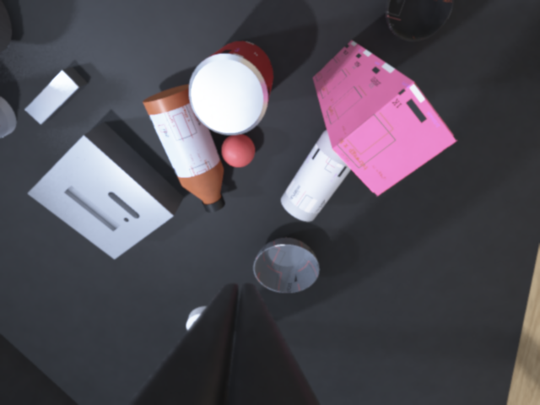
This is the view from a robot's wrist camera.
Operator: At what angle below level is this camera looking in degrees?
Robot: 58
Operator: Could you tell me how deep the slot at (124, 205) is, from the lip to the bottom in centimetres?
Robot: 1.2
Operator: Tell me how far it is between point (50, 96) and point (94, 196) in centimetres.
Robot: 13.2
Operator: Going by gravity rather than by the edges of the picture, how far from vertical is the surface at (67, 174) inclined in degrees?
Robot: 90
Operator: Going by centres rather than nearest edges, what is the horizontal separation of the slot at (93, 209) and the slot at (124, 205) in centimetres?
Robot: 4.7
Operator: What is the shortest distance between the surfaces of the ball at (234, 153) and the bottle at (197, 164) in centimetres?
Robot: 0.6
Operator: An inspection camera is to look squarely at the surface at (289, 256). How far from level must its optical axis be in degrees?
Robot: 90
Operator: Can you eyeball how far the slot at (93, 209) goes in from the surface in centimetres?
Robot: 0.6
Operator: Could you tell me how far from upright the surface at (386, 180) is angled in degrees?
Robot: 90
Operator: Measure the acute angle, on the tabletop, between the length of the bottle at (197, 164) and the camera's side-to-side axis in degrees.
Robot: 75
